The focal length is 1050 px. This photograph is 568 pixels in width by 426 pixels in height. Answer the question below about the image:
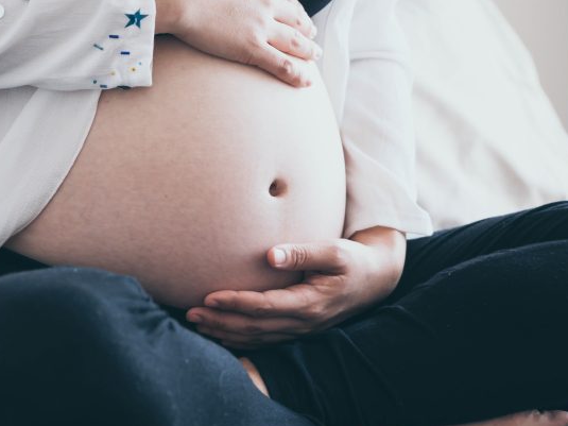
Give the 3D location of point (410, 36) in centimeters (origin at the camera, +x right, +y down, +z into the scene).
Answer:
(20, -28, 163)

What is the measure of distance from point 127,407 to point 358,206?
0.43 m

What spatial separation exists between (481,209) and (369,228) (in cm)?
51

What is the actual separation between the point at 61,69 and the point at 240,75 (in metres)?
0.16

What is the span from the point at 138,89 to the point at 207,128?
65mm

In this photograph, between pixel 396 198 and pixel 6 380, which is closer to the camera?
pixel 6 380

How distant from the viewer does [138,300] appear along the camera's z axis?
72cm

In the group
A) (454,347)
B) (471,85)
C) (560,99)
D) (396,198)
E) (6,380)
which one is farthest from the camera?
(560,99)

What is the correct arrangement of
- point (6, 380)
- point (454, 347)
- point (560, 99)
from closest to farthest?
point (6, 380), point (454, 347), point (560, 99)

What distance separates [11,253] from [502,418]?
43 centimetres

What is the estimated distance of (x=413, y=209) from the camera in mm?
1008

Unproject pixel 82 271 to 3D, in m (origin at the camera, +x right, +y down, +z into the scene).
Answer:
(-0.13, 0.04, 0.71)

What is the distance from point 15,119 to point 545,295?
458 millimetres

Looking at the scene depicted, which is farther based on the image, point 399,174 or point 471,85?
point 471,85

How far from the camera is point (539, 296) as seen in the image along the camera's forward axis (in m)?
0.85

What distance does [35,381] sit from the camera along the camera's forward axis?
25.8 inches

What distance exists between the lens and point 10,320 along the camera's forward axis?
0.67 meters

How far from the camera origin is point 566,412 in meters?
0.90

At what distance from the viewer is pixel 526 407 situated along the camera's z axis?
2.88 feet

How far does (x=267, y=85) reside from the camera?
94 centimetres

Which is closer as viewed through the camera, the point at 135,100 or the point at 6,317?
the point at 6,317

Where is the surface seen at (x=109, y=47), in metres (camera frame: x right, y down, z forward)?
(-0.14, -0.13, 0.85)

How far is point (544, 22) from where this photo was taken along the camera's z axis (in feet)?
8.07
